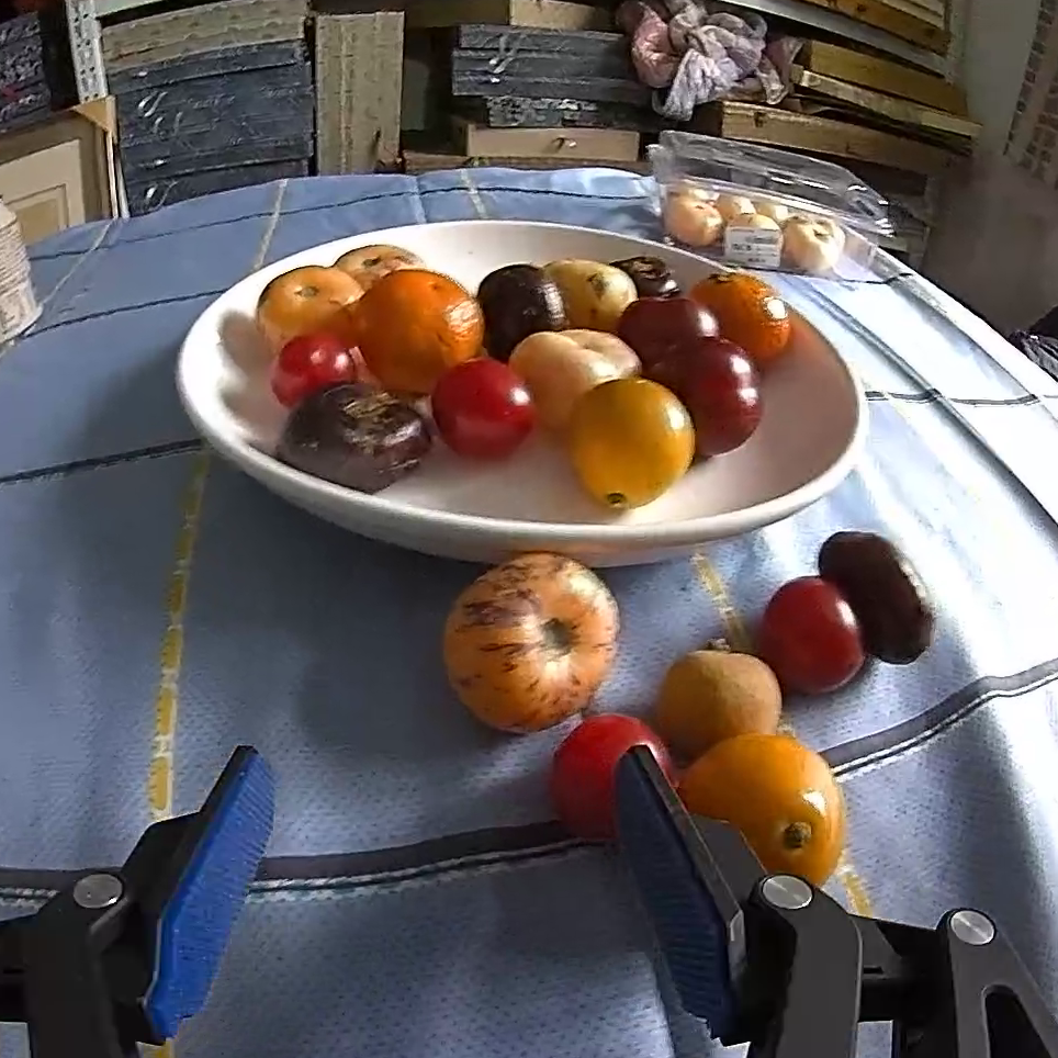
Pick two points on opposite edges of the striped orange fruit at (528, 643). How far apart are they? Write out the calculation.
Actual span ≈ 4.1 cm
Edges: (448, 681), (615, 602)
Span in the image = √((615 - 448)² + (681 - 602)²) = 185 px
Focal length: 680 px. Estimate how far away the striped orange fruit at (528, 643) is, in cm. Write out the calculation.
Depth = focal length × actual span / span in the image = 680 × 4.1 / 185 = 15.1 cm
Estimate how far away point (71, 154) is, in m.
0.905
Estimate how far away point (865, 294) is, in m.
0.376
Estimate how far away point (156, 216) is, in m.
0.486
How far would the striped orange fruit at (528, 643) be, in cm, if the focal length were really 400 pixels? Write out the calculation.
Depth = focal length × actual span / span in the image = 400 × 4.1 / 185 = 8.9 cm
